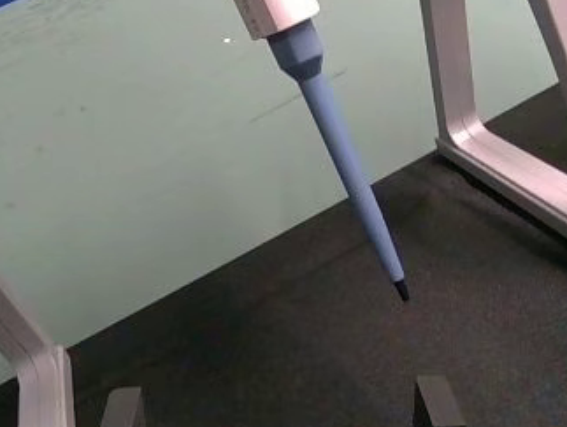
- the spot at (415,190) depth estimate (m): 0.42
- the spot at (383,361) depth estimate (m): 0.33
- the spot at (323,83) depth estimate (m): 0.24
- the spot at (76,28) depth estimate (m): 0.64
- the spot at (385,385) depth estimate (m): 0.31
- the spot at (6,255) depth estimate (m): 0.72
